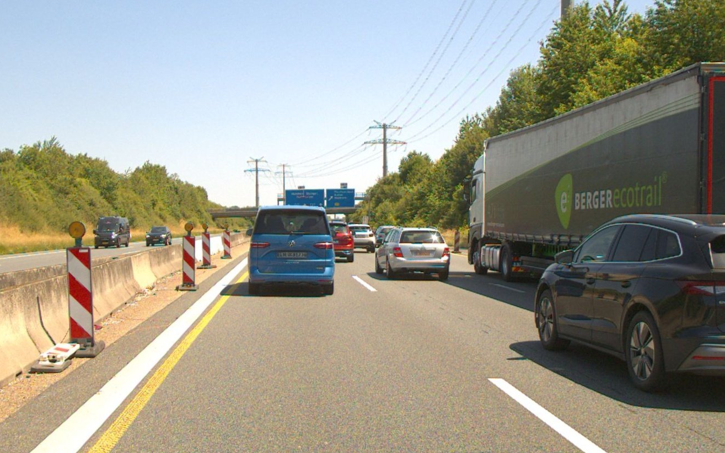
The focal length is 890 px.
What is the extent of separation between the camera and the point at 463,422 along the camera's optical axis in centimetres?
693

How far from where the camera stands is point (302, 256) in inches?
738

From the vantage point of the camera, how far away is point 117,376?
8.76m

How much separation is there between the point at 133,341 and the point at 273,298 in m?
7.09

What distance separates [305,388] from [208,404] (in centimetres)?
109

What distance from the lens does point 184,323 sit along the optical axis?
13508mm

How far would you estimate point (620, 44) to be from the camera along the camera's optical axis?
191 ft

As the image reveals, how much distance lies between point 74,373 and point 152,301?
338 inches

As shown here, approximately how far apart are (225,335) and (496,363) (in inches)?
156

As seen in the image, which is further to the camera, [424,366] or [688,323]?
[424,366]

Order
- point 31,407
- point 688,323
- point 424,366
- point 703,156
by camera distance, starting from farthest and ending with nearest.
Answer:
point 703,156 → point 424,366 → point 688,323 → point 31,407

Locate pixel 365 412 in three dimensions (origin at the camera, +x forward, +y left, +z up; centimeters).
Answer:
(742, -3, -147)

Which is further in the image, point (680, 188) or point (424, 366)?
point (680, 188)

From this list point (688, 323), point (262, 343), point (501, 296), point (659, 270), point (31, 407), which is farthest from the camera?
point (501, 296)

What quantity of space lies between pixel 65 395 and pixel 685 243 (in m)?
5.82

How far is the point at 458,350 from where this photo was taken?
1101cm

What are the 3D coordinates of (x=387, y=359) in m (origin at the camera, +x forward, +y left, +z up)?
(10.13, -0.29, -1.43)

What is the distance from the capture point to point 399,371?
934cm

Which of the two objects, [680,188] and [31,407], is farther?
[680,188]

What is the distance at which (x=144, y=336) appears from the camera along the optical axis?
11869 mm

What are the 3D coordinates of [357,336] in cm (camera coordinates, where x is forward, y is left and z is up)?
(1226, 7, -144)

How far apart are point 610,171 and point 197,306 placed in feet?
27.2

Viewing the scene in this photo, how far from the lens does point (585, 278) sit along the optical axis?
9.98m
